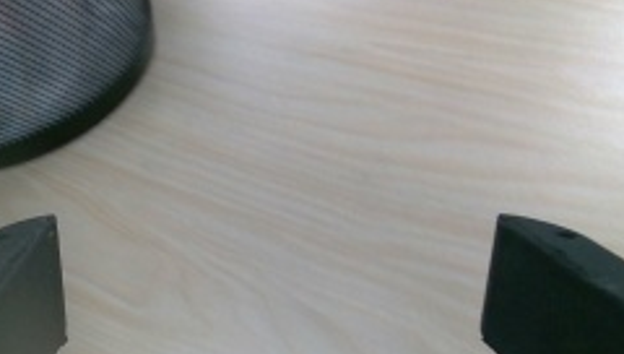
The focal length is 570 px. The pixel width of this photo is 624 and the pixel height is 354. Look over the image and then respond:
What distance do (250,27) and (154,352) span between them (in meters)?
0.210

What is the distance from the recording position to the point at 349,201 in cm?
26.1

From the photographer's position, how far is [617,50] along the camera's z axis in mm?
321

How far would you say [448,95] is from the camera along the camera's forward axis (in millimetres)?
304

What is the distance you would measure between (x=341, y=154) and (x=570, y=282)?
196 millimetres

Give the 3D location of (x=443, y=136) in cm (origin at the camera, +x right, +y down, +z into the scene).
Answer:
(6.1, -1.9, 28.5)

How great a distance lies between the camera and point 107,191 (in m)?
0.267

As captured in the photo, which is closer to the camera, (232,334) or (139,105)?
(232,334)

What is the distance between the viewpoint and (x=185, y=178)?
0.272m

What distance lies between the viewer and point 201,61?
12.96 inches

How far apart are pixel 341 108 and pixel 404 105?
3.1 cm

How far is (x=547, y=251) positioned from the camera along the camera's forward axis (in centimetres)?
9.0

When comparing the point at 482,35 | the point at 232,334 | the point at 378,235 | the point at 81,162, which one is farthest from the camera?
the point at 482,35

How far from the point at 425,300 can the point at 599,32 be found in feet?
0.634

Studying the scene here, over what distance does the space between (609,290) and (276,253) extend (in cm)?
17.3

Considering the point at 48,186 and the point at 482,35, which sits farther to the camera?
the point at 482,35

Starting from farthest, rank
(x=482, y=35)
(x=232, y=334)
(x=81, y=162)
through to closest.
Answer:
(x=482, y=35) > (x=81, y=162) > (x=232, y=334)

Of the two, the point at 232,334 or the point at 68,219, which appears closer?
the point at 232,334

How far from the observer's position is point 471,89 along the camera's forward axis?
0.305 meters

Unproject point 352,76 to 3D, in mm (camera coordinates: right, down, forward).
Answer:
(20, -53, 315)

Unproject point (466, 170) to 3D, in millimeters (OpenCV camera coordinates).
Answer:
(69, -2, 271)

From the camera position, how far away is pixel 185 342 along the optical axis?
0.216m

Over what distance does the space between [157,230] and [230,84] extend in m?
0.102
